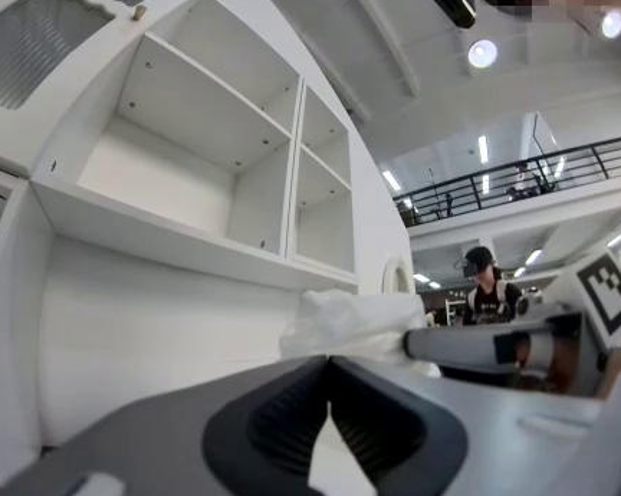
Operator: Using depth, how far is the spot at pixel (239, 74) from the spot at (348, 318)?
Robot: 80.8 cm.
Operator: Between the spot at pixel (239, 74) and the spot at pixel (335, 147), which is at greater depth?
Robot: The spot at pixel (335, 147).
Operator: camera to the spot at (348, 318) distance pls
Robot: 14.3 cm.
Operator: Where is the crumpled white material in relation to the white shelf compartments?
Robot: It is below the shelf compartments, towards their right end.
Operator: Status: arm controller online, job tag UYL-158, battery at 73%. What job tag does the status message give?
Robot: UYL-158
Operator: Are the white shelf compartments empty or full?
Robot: Empty
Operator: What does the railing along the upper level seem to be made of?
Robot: Dark metal
